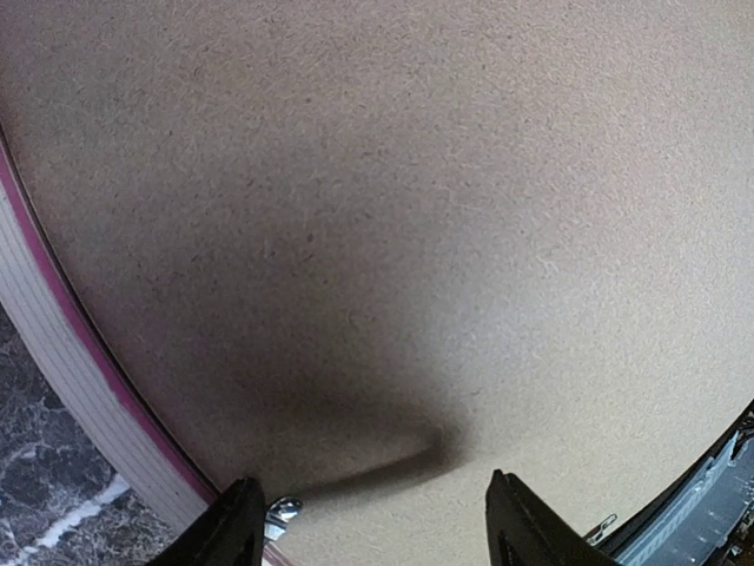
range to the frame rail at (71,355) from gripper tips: 83 mm.
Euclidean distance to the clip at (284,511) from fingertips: 28 mm.
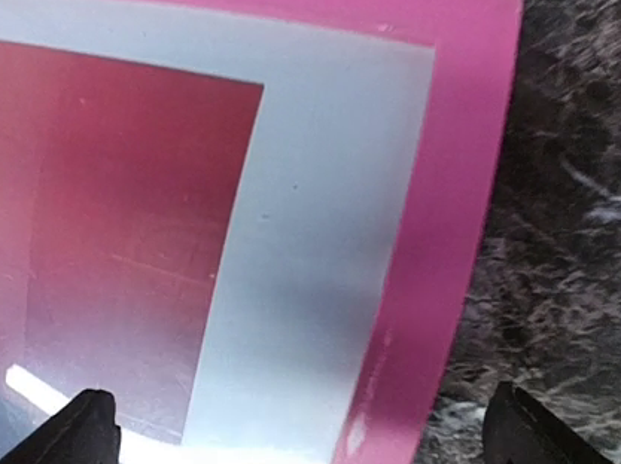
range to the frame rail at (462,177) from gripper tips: 68 mm.
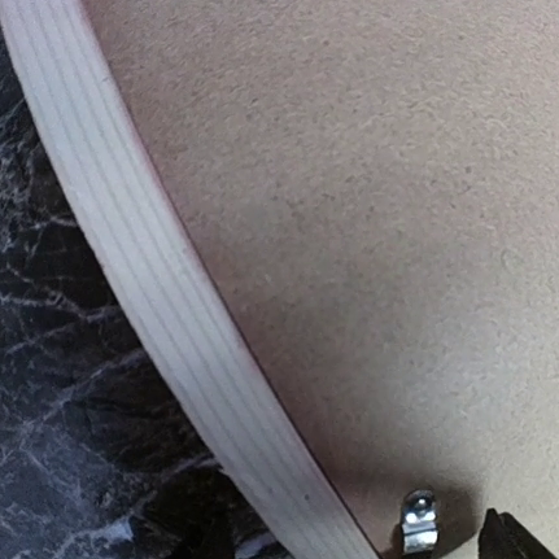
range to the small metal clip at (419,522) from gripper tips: 16 mm.
